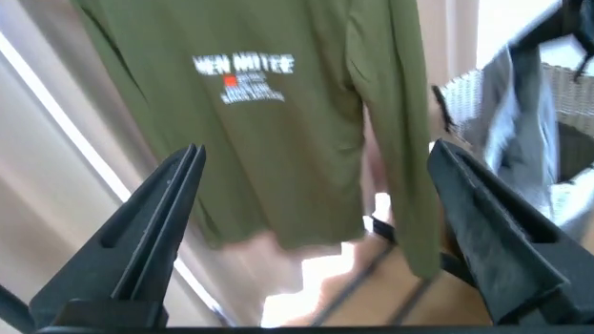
How much is the distance from point x=13, y=155 to point x=256, y=16?
a) 0.400 metres b) 0.100 metres c) 0.799 metres d) 0.200 metres
a) 0.400 metres
Verify: point x=194, y=38 has smaller depth from the camera than point x=254, y=264.
a) Yes b) No
a) Yes
Calculate the distance from point x=194, y=38 to point x=192, y=25. (in metres)
0.017 metres
Is point x=275, y=11 more than 0.2 metres from where the picture was taken?
a) No b) Yes
b) Yes
Looking at this photo, what's the depth of point x=503, y=301?
a) 0.109 metres b) 0.212 metres c) 0.056 metres
a) 0.109 metres
Is point x=13, y=155 nearer the camera than point x=256, y=16, or is it the reverse?
a) point x=256, y=16 b) point x=13, y=155
a) point x=256, y=16
What's the distance from my viewpoint to point x=192, y=25?
a) 3.393 metres b) 0.395 metres c) 1.657 metres d) 0.809 metres
b) 0.395 metres
